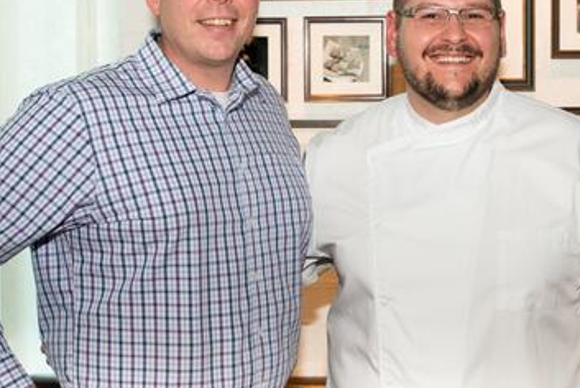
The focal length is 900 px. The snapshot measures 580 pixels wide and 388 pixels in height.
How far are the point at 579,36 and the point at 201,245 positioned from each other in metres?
1.45

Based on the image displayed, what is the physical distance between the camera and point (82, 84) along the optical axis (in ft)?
5.87

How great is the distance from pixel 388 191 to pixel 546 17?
1.04 m

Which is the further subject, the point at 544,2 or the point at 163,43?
the point at 544,2

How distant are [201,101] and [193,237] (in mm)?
298

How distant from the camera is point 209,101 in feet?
6.19

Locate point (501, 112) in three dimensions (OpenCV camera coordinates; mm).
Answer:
(457, -175, 1927)

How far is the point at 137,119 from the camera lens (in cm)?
179

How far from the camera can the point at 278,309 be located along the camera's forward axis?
1903mm

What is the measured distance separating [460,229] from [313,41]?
3.33 ft

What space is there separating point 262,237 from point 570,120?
0.70 metres

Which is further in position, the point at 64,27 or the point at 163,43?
the point at 64,27

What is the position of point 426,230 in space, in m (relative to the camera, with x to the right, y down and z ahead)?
(0.29, 0.08, 1.89)

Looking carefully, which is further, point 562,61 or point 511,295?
point 562,61

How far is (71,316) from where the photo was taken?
180 centimetres

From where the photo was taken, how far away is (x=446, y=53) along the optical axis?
184cm

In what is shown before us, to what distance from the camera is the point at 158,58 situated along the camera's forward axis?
1.86m

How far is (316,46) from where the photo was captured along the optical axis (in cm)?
269

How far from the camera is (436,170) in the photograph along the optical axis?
191cm

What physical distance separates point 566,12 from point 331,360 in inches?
51.4

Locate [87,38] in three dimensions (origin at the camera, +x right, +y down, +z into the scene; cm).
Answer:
(-62, -48, 279)
